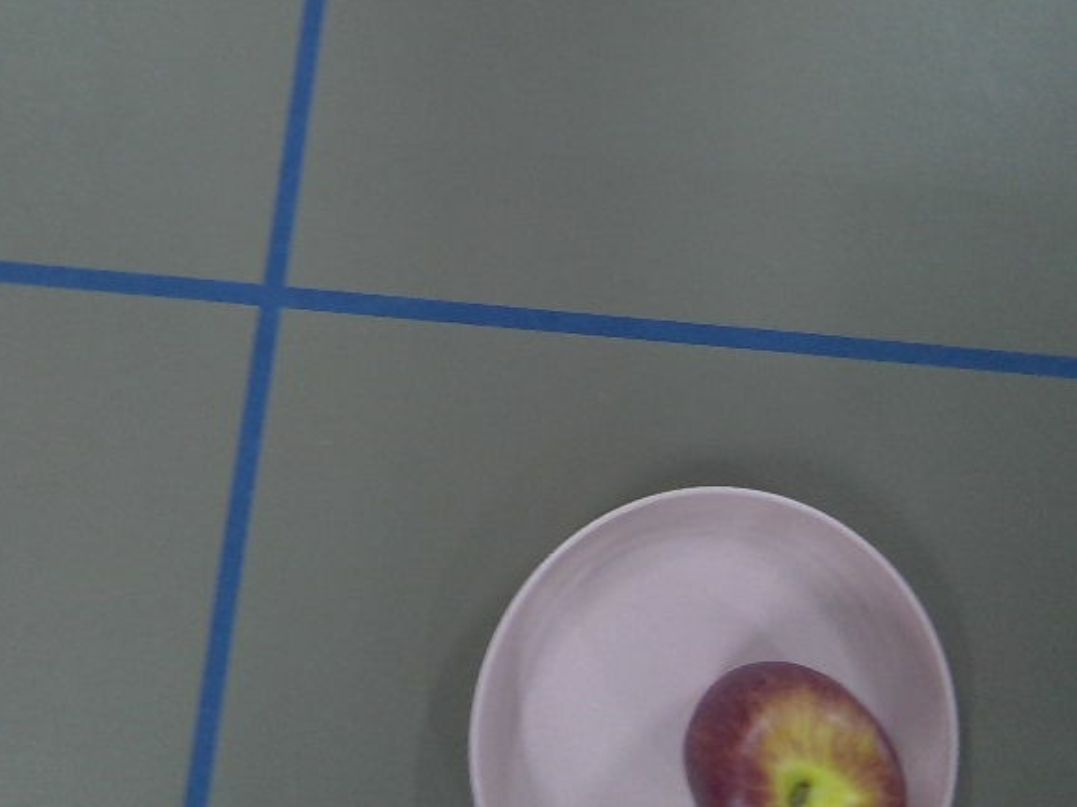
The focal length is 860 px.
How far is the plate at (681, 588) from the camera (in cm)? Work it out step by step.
Physical span ≈ 18.7 cm
Edges: (489, 646), (940, 646)
Span in the image = 940 - 489 = 451 px
Distance = focal length · physical span / span in the image = 860 · 18.7 / 451 = 35.7 cm
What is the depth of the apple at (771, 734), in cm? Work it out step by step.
Physical span ≈ 7.3 cm
Edges: (688, 734), (884, 734)
Span in the image = 884 - 688 = 196 px
Distance = focal length · physical span / span in the image = 860 · 7.3 / 196 = 32.0 cm
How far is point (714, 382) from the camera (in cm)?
40.0
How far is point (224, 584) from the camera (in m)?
0.380
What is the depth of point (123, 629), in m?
0.375
